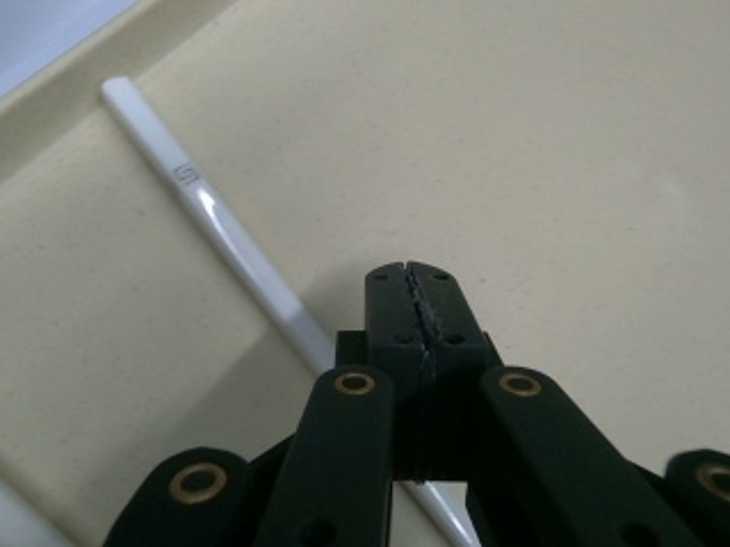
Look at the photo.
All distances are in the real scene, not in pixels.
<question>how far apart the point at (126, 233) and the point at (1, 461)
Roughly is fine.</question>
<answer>approximately 5 cm</answer>
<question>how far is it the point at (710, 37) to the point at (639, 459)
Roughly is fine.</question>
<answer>approximately 15 cm</answer>
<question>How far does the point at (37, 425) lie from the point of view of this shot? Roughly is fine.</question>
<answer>approximately 10 cm</answer>
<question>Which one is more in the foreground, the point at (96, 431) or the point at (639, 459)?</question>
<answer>the point at (96, 431)</answer>
